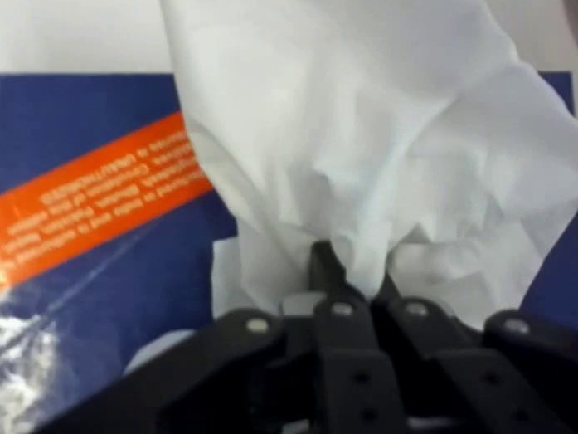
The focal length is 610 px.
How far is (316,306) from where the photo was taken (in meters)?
0.132

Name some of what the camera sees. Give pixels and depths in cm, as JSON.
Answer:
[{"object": "white paper towel", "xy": [342, 83], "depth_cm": 16.1}]

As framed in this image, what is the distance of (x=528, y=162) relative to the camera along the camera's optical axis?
0.157 meters

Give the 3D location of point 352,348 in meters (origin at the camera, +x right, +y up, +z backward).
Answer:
(0.011, -0.023, -0.110)

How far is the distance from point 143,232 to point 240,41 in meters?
0.056

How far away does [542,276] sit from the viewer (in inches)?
6.85

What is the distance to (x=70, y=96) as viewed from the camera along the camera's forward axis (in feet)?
0.503

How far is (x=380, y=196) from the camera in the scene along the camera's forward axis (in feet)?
0.482

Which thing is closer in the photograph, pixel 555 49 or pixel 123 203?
pixel 123 203

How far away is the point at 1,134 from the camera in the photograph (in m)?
0.149

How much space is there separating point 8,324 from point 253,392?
69mm

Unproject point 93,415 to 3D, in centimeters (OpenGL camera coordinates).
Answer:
(-3.1, -3.1, -9.2)

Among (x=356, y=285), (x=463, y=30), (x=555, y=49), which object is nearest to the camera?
(x=356, y=285)

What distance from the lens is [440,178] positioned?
15.4 cm

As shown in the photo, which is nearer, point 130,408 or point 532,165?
point 130,408

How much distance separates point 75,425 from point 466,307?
0.101 metres

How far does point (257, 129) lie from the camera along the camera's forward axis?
0.154 metres

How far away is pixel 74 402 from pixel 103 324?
21 mm
